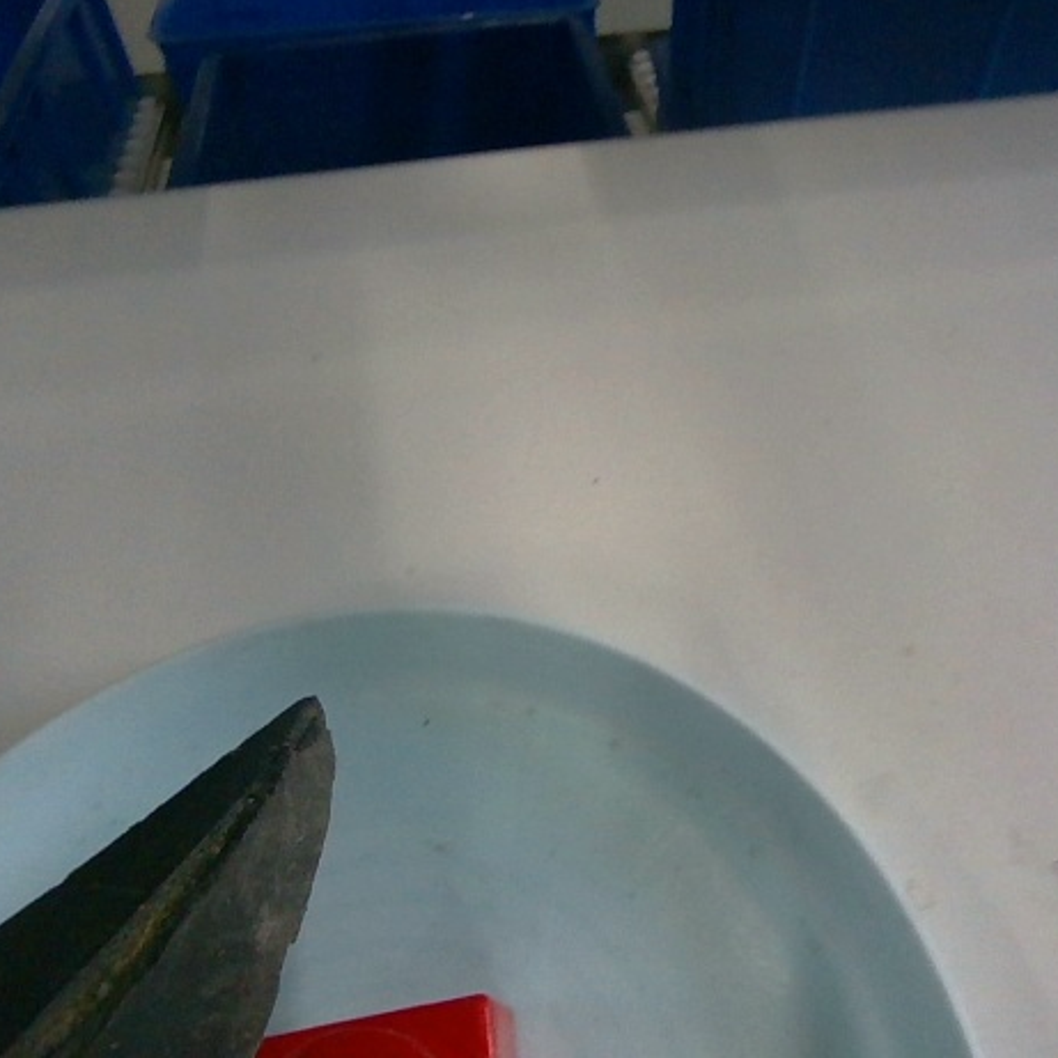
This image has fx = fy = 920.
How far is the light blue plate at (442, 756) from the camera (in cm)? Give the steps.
Physical span ~ 6.6 cm
Edges: (420, 1001), (455, 615)
Span in pixels = sqrt((455 - 420)**2 + (1001 - 615)**2) = 388 px
Distance = focal length * physical span / span in pixels = 920 * 6.6 / 388 = 15.6 cm
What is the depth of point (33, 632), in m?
0.187
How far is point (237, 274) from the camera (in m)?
0.246
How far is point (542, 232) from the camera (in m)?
0.258
